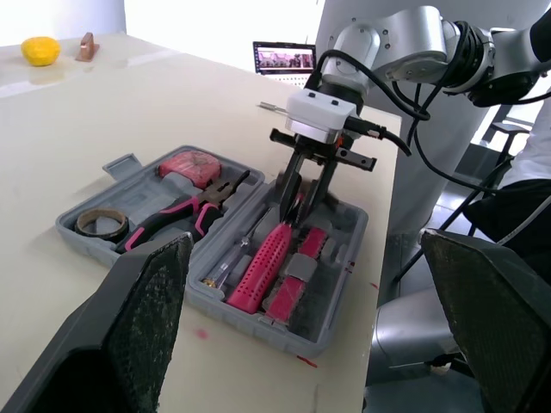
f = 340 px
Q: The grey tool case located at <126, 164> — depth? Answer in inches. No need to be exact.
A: 14 in or so.
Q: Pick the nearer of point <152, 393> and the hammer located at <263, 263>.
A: The closer one is point <152, 393>.
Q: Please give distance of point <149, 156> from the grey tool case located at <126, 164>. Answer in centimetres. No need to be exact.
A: Approximately 7 cm.
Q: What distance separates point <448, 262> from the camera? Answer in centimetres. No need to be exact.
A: That's 9 cm.
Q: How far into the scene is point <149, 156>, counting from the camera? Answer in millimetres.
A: Point <149, 156> sits about 421 mm away.
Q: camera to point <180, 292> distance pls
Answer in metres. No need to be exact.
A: Approximately 0.09 m.
